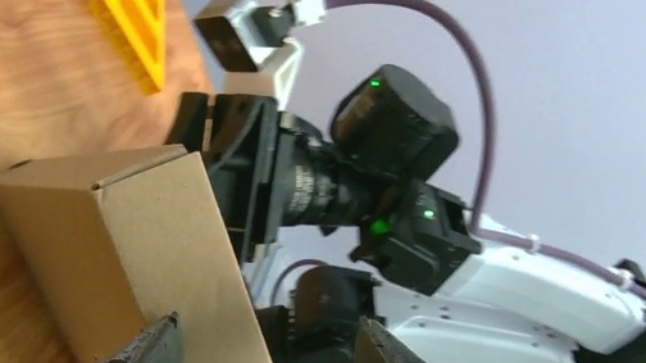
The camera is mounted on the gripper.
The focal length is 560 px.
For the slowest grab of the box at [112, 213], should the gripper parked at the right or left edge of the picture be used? right
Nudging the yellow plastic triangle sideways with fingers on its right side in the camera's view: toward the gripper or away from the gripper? away from the gripper
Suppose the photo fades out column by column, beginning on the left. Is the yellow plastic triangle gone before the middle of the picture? yes
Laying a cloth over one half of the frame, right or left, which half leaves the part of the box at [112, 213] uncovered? right
